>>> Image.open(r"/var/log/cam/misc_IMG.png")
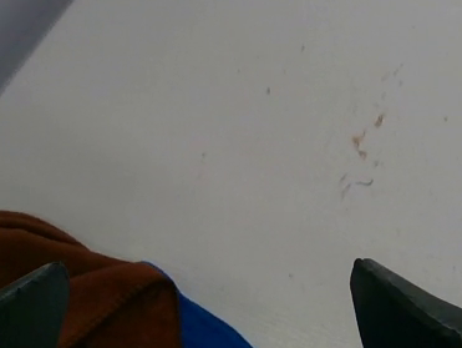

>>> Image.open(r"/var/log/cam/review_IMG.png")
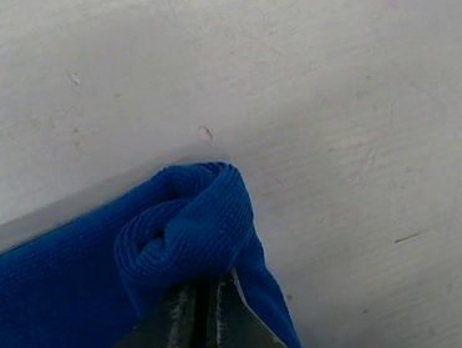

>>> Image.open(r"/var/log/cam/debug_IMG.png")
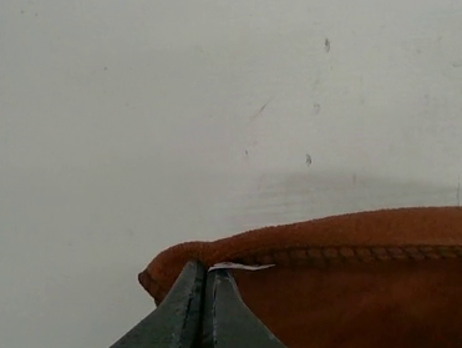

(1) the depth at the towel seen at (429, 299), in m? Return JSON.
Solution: {"answer_m": 0.207}
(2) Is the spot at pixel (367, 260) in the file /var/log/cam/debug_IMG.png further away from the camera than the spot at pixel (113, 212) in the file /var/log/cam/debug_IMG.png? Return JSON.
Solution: {"answer": false}
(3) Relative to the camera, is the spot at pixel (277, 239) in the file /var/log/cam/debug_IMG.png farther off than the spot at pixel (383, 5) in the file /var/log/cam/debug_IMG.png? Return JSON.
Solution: {"answer": false}
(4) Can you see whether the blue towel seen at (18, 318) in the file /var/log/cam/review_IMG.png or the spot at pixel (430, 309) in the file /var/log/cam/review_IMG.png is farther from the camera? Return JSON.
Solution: {"answer": "spot at pixel (430, 309) in the file /var/log/cam/review_IMG.png"}
